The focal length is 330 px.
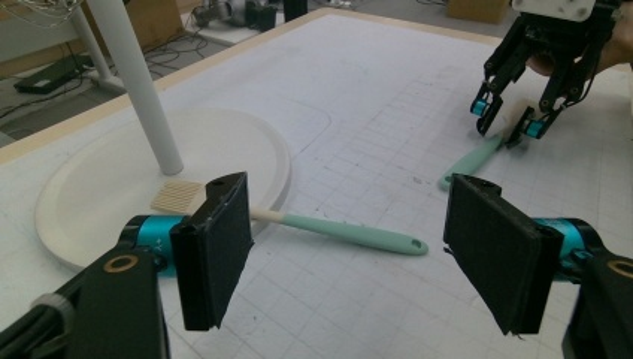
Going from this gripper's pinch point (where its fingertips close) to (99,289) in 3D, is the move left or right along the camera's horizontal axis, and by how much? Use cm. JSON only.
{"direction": "left", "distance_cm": 4.7}

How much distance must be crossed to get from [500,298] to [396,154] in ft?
0.821

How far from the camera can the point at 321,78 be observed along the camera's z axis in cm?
44.3

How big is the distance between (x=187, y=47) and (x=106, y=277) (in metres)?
2.540

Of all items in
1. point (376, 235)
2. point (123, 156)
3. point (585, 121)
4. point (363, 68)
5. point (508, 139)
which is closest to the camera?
point (376, 235)

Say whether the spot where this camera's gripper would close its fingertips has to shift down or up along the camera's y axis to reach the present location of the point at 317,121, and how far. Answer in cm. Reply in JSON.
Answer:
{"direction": "up", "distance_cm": 7.1}

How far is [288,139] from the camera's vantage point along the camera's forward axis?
13.29 inches

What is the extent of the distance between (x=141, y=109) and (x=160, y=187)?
6.6 cm

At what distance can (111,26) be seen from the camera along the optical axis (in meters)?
0.199

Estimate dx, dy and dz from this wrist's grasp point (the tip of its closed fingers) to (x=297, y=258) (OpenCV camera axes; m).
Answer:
(-0.023, 0.049, 0.118)

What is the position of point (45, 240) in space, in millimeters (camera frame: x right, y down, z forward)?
(-194, 44, 230)

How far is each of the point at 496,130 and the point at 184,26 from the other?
8.794 ft

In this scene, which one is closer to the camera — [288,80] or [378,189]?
[378,189]

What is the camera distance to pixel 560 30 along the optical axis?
27.6cm

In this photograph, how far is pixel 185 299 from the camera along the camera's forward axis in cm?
7.1

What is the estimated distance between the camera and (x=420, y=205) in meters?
0.268

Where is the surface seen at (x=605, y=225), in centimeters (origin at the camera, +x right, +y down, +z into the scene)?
(22.5, 3.6, 25.1)

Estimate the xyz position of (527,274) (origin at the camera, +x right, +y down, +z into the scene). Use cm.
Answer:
(4.4, 2.0, 6.7)

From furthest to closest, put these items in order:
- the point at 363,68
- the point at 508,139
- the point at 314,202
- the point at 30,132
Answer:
the point at 30,132 > the point at 363,68 > the point at 508,139 > the point at 314,202

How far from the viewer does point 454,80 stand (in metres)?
0.437

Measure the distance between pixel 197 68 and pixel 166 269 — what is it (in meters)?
0.465

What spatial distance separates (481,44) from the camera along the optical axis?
536 mm

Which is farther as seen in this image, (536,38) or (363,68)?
(363,68)

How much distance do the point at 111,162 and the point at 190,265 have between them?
0.278m

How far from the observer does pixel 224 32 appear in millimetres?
2351

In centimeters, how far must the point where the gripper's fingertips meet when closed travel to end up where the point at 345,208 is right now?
15.4

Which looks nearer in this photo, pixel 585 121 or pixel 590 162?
pixel 590 162
